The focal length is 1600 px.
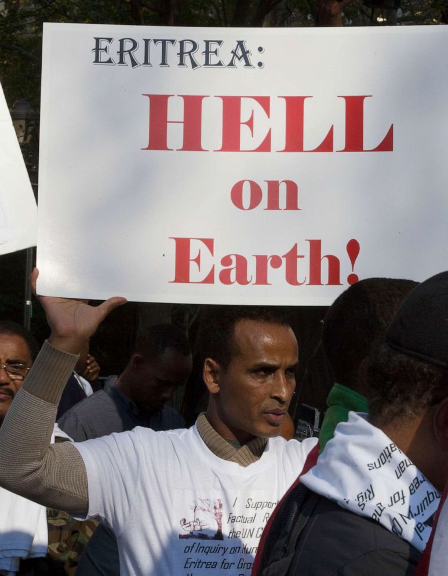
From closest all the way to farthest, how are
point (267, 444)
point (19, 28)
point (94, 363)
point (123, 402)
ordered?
point (267, 444), point (123, 402), point (94, 363), point (19, 28)

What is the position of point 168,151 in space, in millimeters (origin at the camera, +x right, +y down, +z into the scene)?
(-163, -401, 4703)

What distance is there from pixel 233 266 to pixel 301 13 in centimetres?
1884

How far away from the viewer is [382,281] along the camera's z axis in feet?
13.6

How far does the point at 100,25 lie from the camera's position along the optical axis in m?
4.82

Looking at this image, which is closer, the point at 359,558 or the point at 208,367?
the point at 359,558

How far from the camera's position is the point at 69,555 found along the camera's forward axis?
5.32 m

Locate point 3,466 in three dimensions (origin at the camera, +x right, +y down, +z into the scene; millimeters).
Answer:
(-492, 398, 3576)

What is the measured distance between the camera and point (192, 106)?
4.77 m

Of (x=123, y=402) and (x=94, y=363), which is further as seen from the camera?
(x=94, y=363)

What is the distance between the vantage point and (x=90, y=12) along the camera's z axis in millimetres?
19562

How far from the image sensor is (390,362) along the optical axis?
8.16 feet

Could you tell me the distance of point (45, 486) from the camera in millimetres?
3611

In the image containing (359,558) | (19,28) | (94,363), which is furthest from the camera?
(19,28)

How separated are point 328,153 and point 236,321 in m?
0.56

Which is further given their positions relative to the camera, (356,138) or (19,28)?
(19,28)

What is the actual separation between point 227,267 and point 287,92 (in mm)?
551

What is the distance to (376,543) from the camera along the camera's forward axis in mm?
2195

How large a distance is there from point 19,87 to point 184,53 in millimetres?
18499

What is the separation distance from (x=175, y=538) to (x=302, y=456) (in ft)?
2.09

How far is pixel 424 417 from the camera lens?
2404mm

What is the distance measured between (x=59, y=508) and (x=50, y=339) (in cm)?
40

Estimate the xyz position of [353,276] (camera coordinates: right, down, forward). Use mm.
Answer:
(367, -34, 4547)
